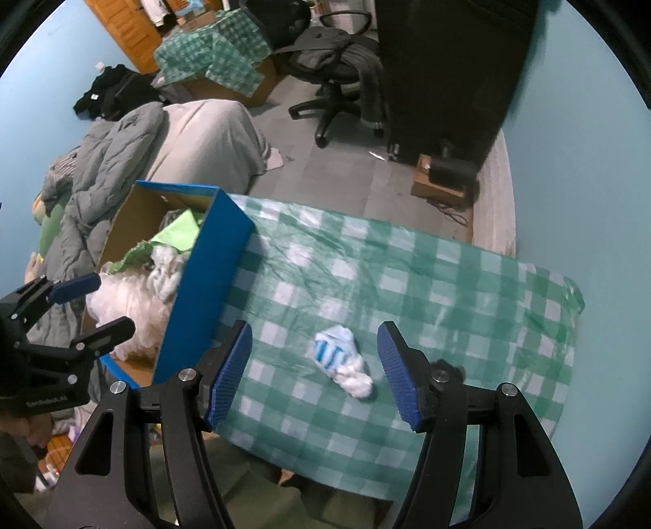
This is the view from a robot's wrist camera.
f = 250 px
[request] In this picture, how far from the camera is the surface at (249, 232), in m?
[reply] About 0.391 m
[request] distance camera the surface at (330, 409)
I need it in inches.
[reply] About 11.5 in
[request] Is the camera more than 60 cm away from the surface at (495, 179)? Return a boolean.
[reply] True
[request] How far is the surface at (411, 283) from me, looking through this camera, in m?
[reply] About 0.320 m
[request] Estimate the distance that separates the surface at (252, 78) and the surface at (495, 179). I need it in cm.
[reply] About 143.6 cm
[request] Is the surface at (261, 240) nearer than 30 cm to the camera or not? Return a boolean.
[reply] False
